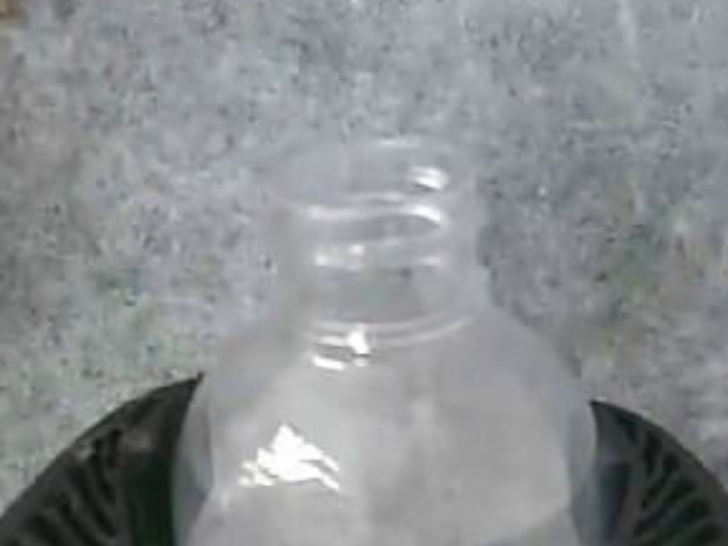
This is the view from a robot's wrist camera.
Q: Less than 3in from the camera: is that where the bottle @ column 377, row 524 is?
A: No
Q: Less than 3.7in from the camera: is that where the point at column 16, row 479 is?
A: No
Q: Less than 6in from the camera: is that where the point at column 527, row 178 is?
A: No
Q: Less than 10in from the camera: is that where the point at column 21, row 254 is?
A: Yes
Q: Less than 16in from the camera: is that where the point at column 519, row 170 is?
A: Yes
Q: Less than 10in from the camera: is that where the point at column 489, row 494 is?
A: Yes
